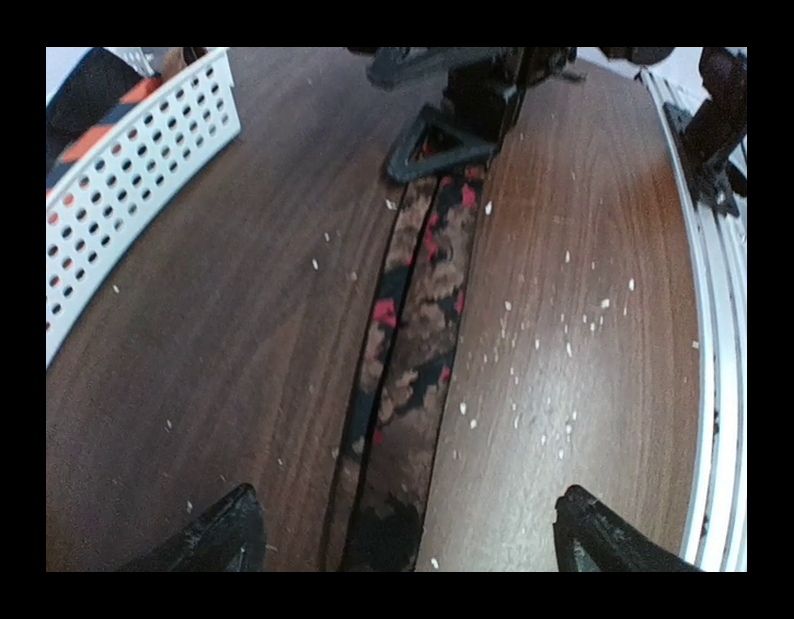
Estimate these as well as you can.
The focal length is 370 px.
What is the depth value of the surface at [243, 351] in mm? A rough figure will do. 195 millimetres
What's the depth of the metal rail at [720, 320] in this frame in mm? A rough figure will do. 222 millimetres
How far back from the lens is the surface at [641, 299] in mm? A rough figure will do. 224 millimetres
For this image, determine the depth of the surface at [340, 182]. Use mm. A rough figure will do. 250 millimetres
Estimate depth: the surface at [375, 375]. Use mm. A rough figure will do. 190 millimetres
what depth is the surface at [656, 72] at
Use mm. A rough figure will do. 405 millimetres
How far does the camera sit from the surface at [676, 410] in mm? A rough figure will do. 192 millimetres
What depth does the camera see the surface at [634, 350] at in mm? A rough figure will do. 208 millimetres
